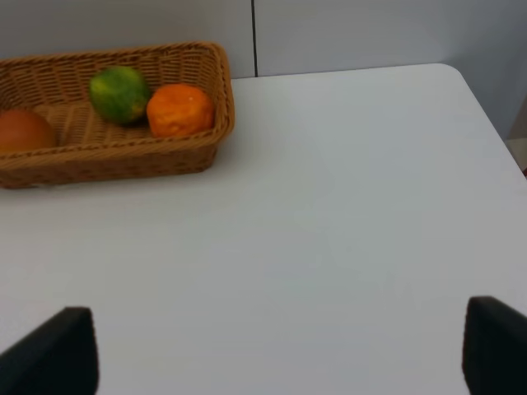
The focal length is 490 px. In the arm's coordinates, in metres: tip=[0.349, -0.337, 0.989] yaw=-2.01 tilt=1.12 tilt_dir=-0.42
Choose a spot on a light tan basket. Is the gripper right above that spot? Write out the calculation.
Light tan basket: at (115, 161)
Where the gripper would land: below the image
Error right in the image ≈ -0.165 m
Error up in the image ≈ 0.309 m
Image right, in the arm's axes = (cos(yaw), sin(yaw)) = (cos(-2.01), sin(-2.01)) = (-0.425, -0.905)
Image up, in the arm's axes = (-sin(yaw), cos(yaw)) = (0.905, -0.425)
Move = error right × image right + error up × image up = -0.165 × (-0.425, -0.905) + 0.309 × (0.905, -0.425) = (0.350, 0.018) m
Target = tip + move = (0.349, -0.337) + (0.350, 0.018) = (0.699, -0.319) m
Length of the move = √(0.350² + 0.018²) = 0.350 m
Lined up (within 0.02 m)? 0.350 ≥ 0.02, so no
